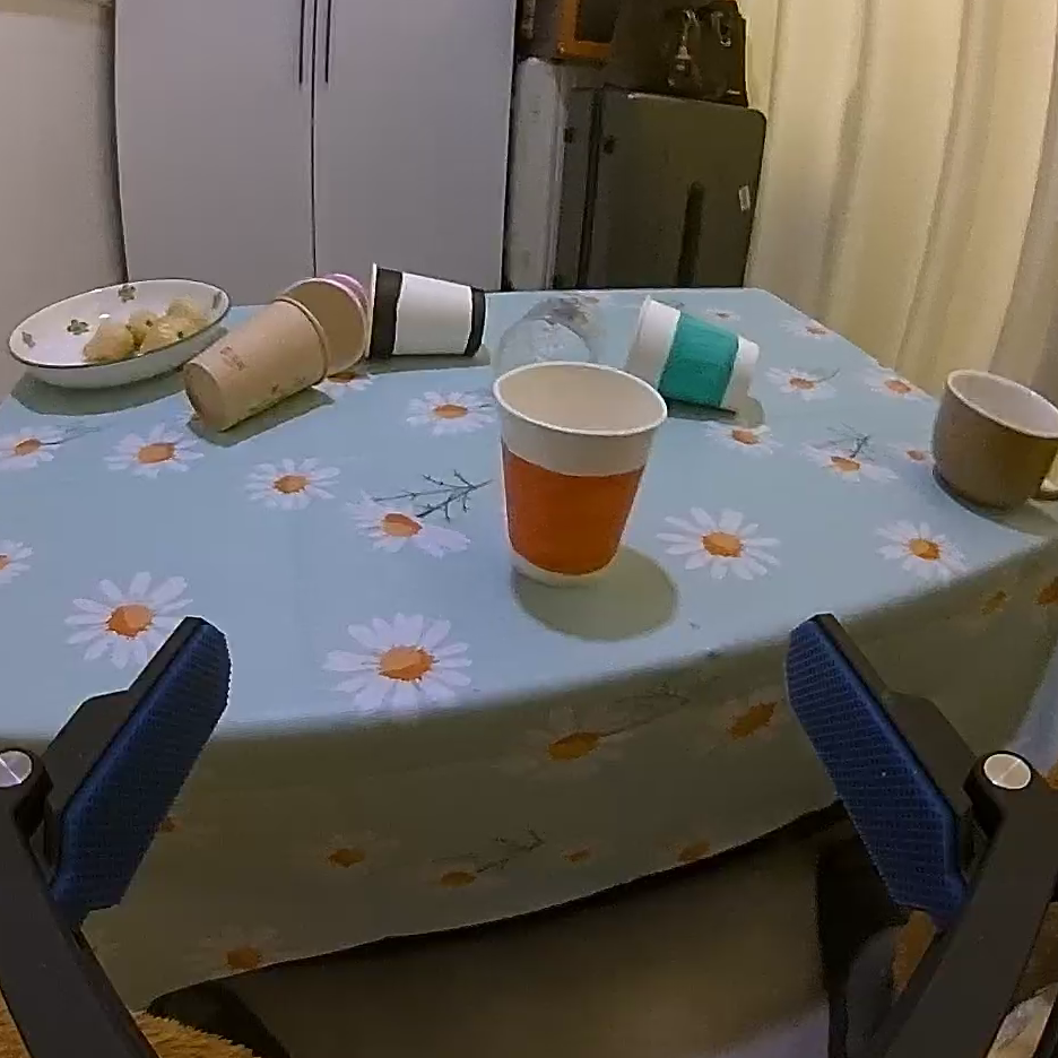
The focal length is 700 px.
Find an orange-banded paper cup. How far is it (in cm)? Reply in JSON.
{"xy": [579, 471], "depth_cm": 29.4}
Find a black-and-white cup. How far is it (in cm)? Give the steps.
Location: (425, 312)
Edges: (369, 314), (485, 318)
Apparent size = sqrt((485 - 369)^2 + (318 - 314)^2) = 116 px
Real size: about 9.1 cm
Distance = focal length * real size / apparent size = 700 * 9.1 / 116 = 54.9 cm
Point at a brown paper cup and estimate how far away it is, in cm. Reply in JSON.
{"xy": [258, 376], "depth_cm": 43.4}
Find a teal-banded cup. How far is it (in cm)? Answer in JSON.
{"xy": [692, 355], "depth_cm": 48.2}
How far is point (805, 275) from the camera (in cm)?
137.9
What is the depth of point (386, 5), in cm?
145.3
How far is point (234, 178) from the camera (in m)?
1.554
